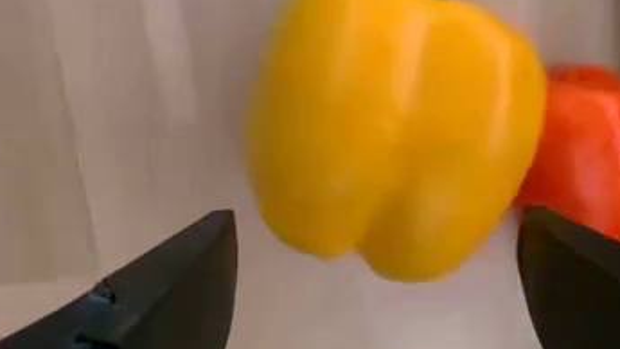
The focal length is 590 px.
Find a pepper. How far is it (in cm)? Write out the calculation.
Location: (398, 146)
Endpoints: (244, 160), (545, 76)
Apparent size = √((545 - 244)² + (160 - 76)²) = 313 px
Real size ≈ 7.6 cm
Depth = focal length × real size / apparent size = 590 × 7.6 / 313 = 14.3 cm
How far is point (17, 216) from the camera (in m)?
0.210
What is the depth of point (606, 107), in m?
0.160
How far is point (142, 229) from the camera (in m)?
0.208
